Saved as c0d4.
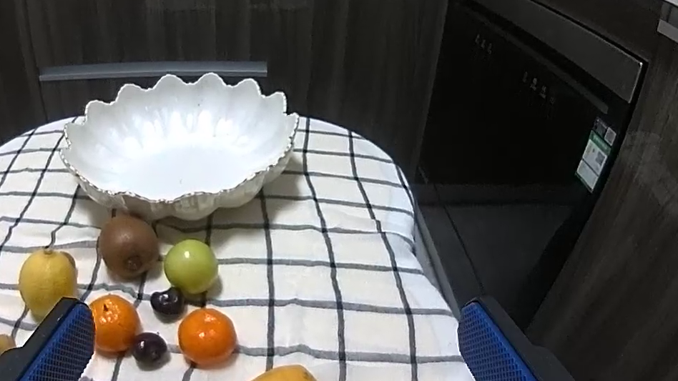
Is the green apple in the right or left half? Left
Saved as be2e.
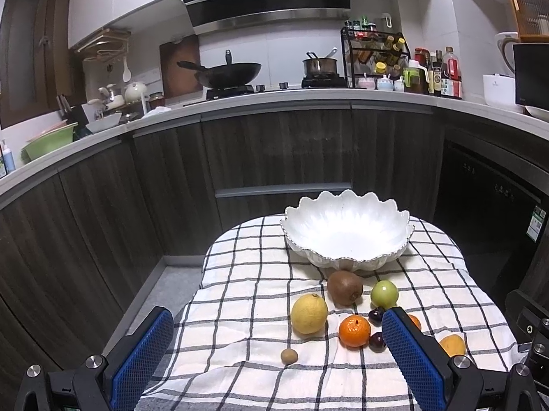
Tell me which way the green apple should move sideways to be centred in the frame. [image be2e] Left
